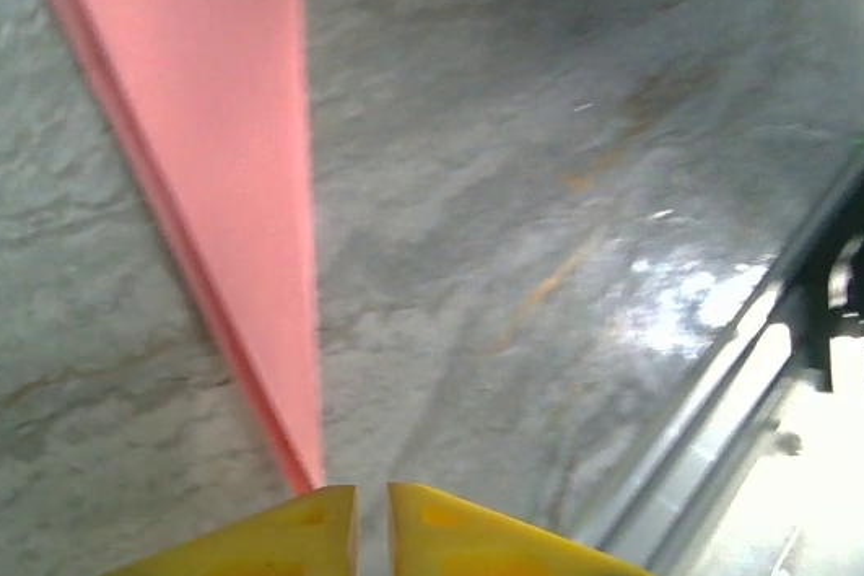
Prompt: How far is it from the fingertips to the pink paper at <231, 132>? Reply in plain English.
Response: I estimate 5.9 cm.

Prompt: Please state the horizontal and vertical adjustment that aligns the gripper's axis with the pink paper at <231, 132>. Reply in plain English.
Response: It's 2.0 cm left and 5.2 cm up.

